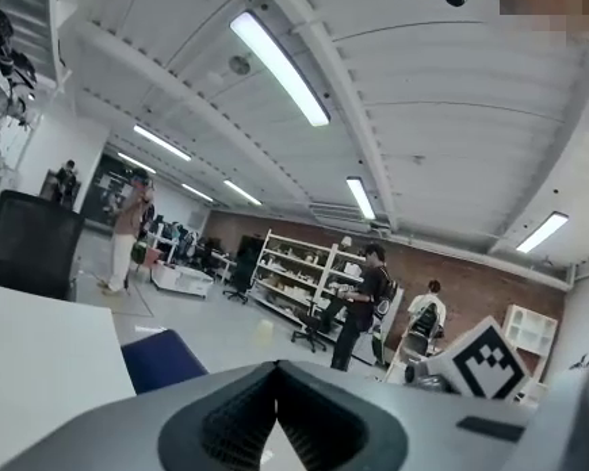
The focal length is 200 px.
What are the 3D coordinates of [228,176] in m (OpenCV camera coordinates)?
(-1.645, -1.523, 4.977)

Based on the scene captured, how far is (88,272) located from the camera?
6.846 feet

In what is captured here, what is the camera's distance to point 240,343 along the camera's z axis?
233.5 centimetres

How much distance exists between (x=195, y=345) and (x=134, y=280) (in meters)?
1.990

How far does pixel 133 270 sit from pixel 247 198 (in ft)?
10.445

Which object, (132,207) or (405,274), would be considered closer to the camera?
(132,207)

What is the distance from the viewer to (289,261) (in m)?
4.896

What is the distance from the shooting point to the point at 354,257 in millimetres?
4286

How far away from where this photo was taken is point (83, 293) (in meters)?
1.558

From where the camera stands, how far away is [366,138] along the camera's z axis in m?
2.191

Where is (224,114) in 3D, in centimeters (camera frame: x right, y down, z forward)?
(-101.0, -185.8, 279.9)

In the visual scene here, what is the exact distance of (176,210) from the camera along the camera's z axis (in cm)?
494.3

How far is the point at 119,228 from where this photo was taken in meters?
2.011

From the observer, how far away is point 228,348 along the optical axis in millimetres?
2065

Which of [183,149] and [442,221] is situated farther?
[183,149]

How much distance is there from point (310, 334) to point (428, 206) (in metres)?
3.002

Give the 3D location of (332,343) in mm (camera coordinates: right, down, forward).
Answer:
(806, 2147, 3776)

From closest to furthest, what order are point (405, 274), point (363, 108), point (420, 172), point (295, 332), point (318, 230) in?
point (363, 108) < point (420, 172) < point (295, 332) < point (405, 274) < point (318, 230)

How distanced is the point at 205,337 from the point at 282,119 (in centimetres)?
295.2

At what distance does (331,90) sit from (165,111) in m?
2.877

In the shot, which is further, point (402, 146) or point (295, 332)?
point (295, 332)

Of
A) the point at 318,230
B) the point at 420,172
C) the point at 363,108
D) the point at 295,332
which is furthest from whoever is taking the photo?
the point at 318,230

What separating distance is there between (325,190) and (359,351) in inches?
127.73
